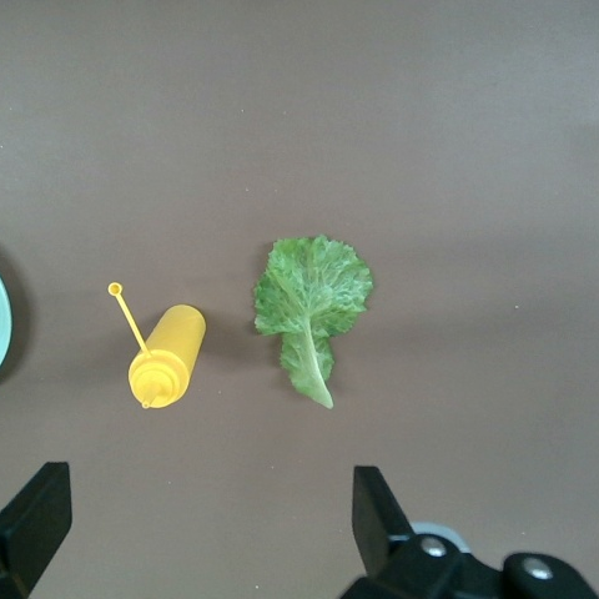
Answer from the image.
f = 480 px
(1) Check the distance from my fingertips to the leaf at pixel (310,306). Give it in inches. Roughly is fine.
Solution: 13 inches from the fingertips.
